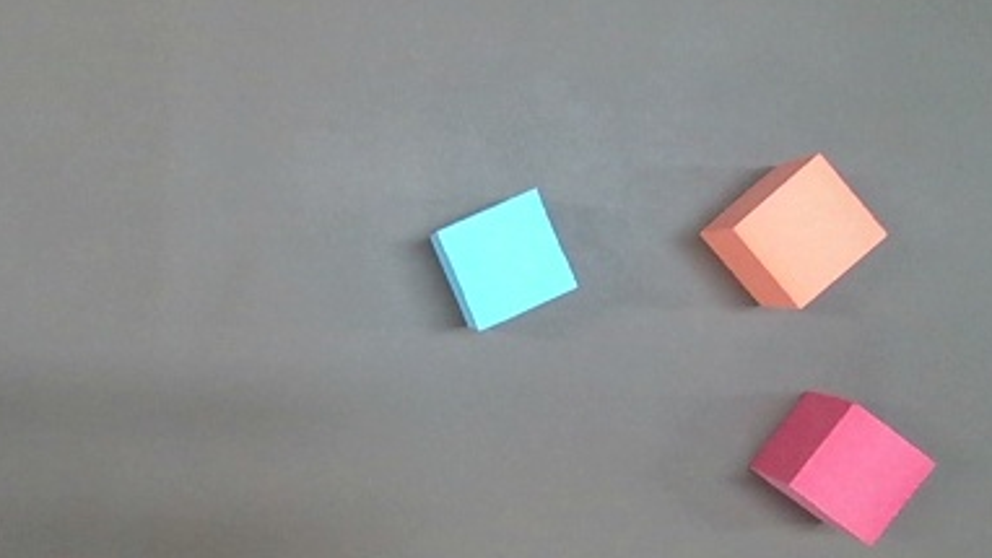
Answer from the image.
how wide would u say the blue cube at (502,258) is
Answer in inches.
2.5

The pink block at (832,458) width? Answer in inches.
3.2

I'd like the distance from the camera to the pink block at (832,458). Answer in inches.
22.2

